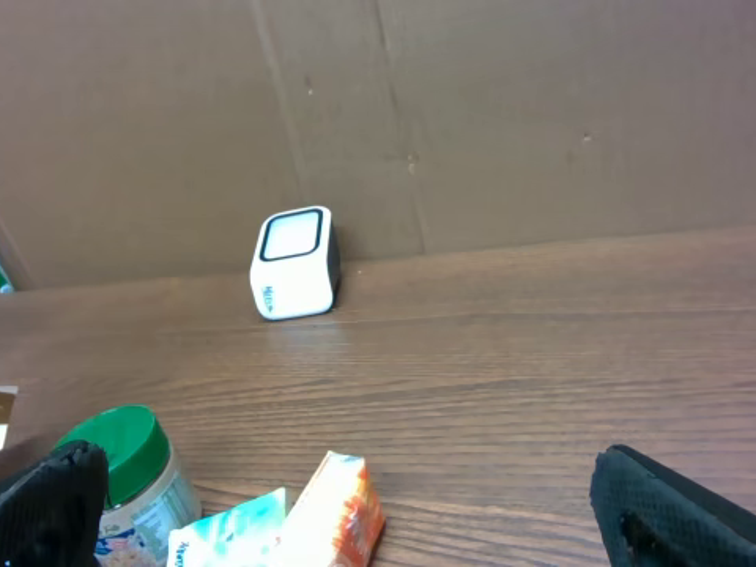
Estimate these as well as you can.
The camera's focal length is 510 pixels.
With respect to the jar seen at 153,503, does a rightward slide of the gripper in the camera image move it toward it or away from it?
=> Away from it.
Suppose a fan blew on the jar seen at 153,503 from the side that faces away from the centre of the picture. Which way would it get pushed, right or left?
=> Right.
